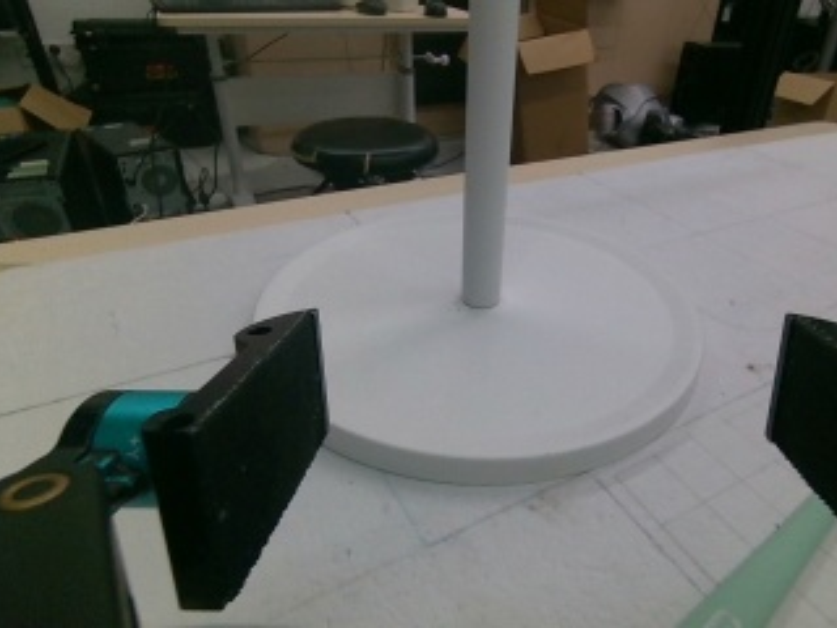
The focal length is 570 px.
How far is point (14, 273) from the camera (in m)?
0.300
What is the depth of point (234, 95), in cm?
174.0
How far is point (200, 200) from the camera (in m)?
1.751
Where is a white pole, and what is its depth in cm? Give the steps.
Position in the image: (485, 234)
Edges: (466, 152), (507, 155)
Size in pixels = √((507 - 466)² + (155 - 152)²) = 41 px
Real size ≈ 1.7 cm
Distance from the camera = focal length · real size / size in pixels = 570 · 1.7 / 41 = 23.6 cm
